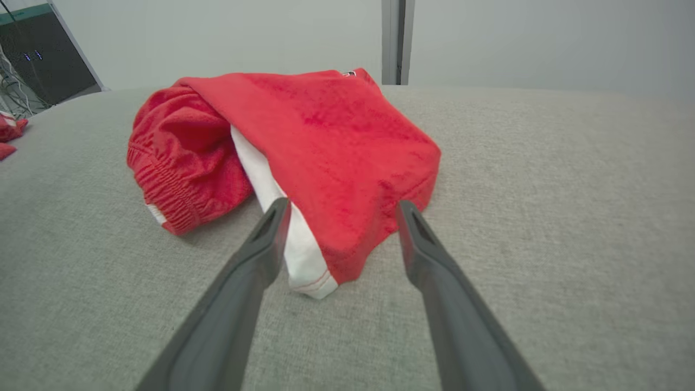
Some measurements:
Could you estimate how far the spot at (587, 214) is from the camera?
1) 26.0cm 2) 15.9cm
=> 2)
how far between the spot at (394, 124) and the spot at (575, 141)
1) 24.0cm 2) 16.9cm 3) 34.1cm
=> 2)
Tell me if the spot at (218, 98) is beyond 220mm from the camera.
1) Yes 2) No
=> 2)
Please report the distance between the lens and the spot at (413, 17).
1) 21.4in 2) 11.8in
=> 1)
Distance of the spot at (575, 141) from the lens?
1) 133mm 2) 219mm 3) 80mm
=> 2)
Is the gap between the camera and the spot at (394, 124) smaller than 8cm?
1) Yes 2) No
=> 2)
